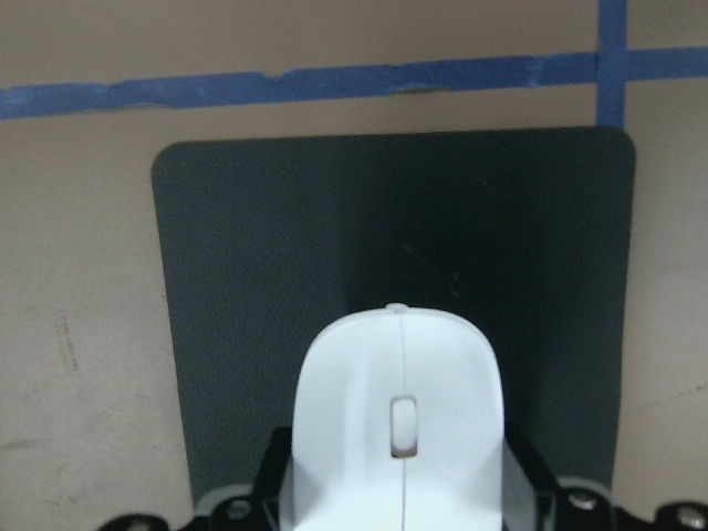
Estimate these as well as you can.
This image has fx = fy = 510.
[request] Report the depth value at the spot at pixel (647, 451). (in mm) A rough figure will do. Answer in a sentence.
[reply] The spot at pixel (647, 451) appears at a camera distance of 202 millimeters.
[request] Range to the spot at pixel (562, 49)? (in mm) A rough figure will do. Answer in a sentence.
[reply] The estimated depth of the spot at pixel (562, 49) from the camera is 168 millimeters.
[request] i need the depth for the spot at pixel (362, 136)
(in mm) A rough figure will do. Answer in a sentence.
[reply] Looking through the camera, the spot at pixel (362, 136) is about 171 millimeters away.
